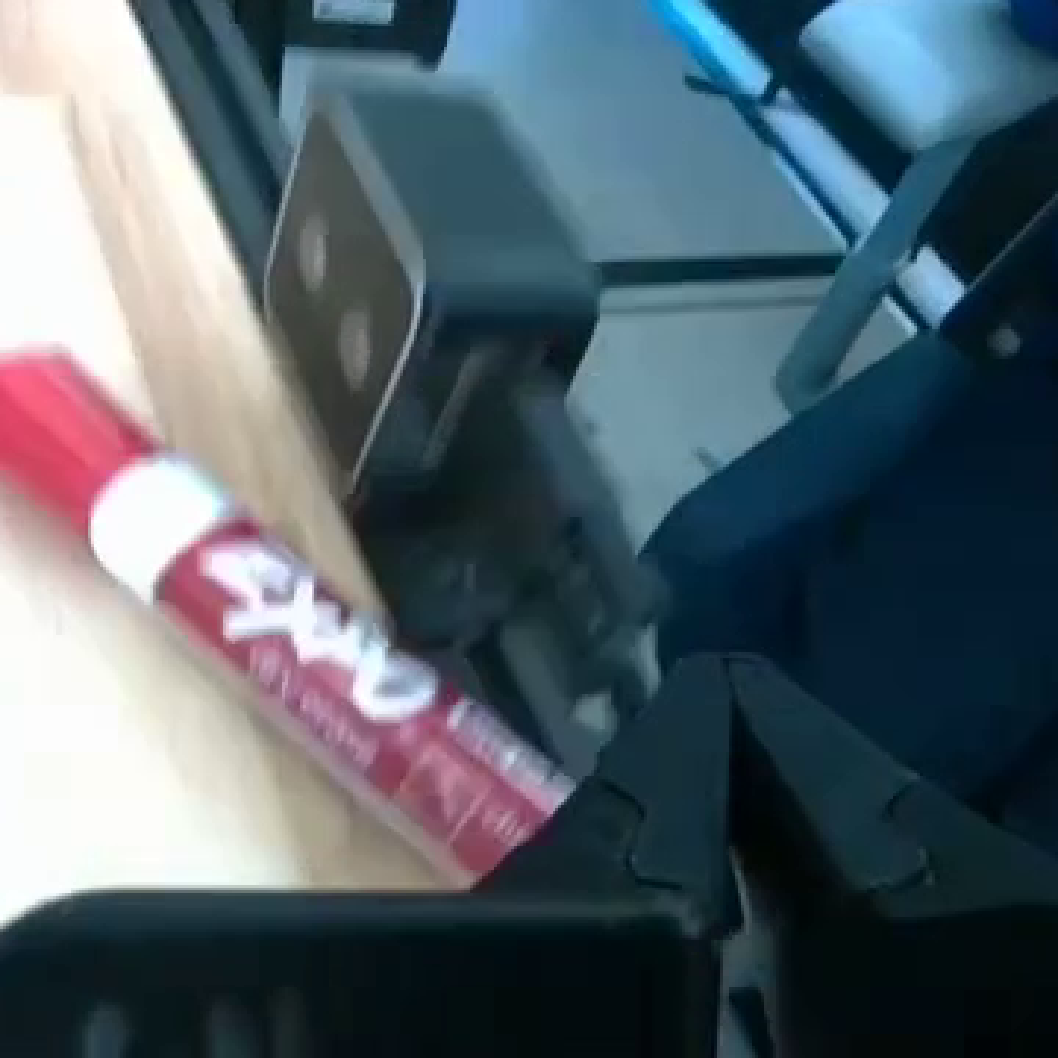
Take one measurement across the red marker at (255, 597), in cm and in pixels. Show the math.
True size ~ 1.6 cm
Endpoints: (210, 651), (292, 555)
Size in pixels = sqrt((292 - 210)**2 + (651 - 555)**2) = 126 px
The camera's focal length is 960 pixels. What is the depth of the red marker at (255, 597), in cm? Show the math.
Distance from the camera = focal length * true size / size in pixels = 960 * 1.6 / 126 = 12.2 cm
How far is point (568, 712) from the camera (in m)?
0.138
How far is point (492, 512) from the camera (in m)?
0.130
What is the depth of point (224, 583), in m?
0.119
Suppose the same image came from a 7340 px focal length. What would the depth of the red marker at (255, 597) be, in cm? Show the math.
Distance from the camera = focal length * true size / size in pixels = 7340 * 1.6 / 126 = 93.2 cm
